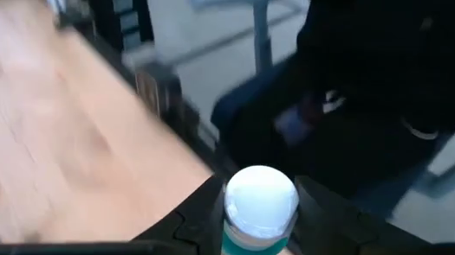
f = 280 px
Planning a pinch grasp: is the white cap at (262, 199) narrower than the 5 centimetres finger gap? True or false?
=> True.
